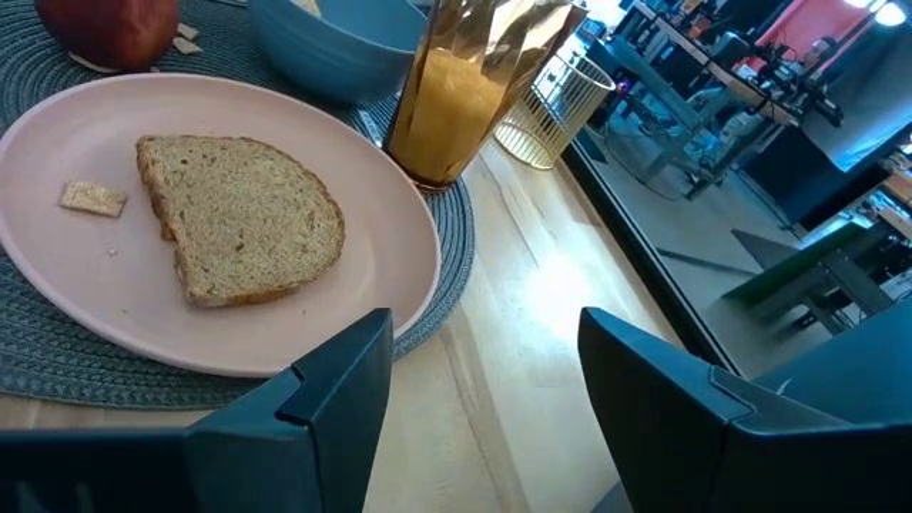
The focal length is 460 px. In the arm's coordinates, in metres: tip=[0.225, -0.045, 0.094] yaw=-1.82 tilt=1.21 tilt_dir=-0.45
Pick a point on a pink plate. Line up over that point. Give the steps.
Pink plate: pixel (96, 261)
Where the gripper would land: (343, 490)
Offset right in the picture ≈ -0.117 m
Offset up in the picture ≈ 0.062 m
Picture right, in the arm's axes = (cos(yaw), sin(yaw)) = (cos(-1.82), sin(-1.82)) = (-0.247, -0.969)
Picture up, in the arm's axes = (-sin(yaw), cos(yaw)) = (0.969, -0.247)
Move = offset right * picture right + offset up * picture up = -0.117 * (-0.247, -0.969) + 0.062 * (0.969, -0.247) = (0.089, 0.098) m
Target = tip + move = (0.225, -0.045) + (0.089, 0.098) = (0.314, 0.053) m
Distance to move = sqrt(0.089^2 + 0.098^2) = 0.132 m
Lined up to begin with (within 0.02 m)? 0.132 >= 0.02, so no
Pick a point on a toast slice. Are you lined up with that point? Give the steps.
Toast slice: pixel (248, 213)
Where the gripper would land: (343, 490)
Offset right in the picture ≈ -0.075 m
Offset up in the picture ≈ 0.117 m
Picture right, in the arm's axes = (cos(yaw), sin(yaw)) = (cos(-1.82), sin(-1.82)) = (-0.247, -0.969)
Picture up, in the arm's axes = (-sin(yaw), cos(yaw)) = (0.969, -0.247)
Move = offset right * picture right + offset up * picture up = -0.075 * (-0.247, -0.969) + 0.117 * (0.969, -0.247) = (0.132, 0.044) m
Target = tip + move = (0.225, -0.045) + (0.132, 0.044) = (0.357, -0.001) m
Distance to move = sqrt(0.132^2 + 0.044^2) = 0.139 m
Lined up (within 0.02 m)? 0.139 >= 0.02, so no
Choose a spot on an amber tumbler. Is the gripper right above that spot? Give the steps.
Amber tumbler: pixel (492, 40)
Where the gripper would land: (343, 490)
Offset right in the picture ≈ 0.016 m
Offset up in the picture ≈ 0.226 m
Picture right, in the arm's axes = (cos(yaw), sin(yaw)) = (cos(-1.82), sin(-1.82)) = (-0.247, -0.969)
Picture up, in the arm's axes = (-sin(yaw), cos(yaw)) = (0.969, -0.247)
Move = offset right * picture right + offset up * picture up = 0.016 * (-0.247, -0.969) + 0.226 * (0.969, -0.247) = (0.215, -0.071) m
Target = tip + move = (0.225, -0.045) + (0.215, -0.071) = (0.440, -0.116) m
Distance to move = sqrt(0.215^2 + (-0.071)^2) = 0.226 m
Lined up (within 0.02 m)? 0.226 >= 0.02, so no
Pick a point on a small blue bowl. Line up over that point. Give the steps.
Small blue bowl: pixel (344, 52)
Where the gripper would land: (343, 490)
Offset right in the picture ≈ -0.063 m
Offset up in the picture ≈ 0.259 m
Picture right, in the arm's axes = (cos(yaw), sin(yaw)) = (cos(-1.82), sin(-1.82)) = (-0.247, -0.969)
Picture up, in the arm's axes = (-sin(yaw), cos(yaw)) = (0.969, -0.247)
Move = offset right * picture right + offset up * picture up = -0.063 * (-0.247, -0.969) + 0.259 * (0.969, -0.247) = (0.267, -0.003) m
Target = tip + move = (0.225, -0.045) + (0.267, -0.003) = (0.492, -0.048) m
Distance to move = sqrt(0.267^2 + (-0.003)^2) = 0.267 m
Lined up to begin with (within 0.02 m)? 0.267 >= 0.02, so no
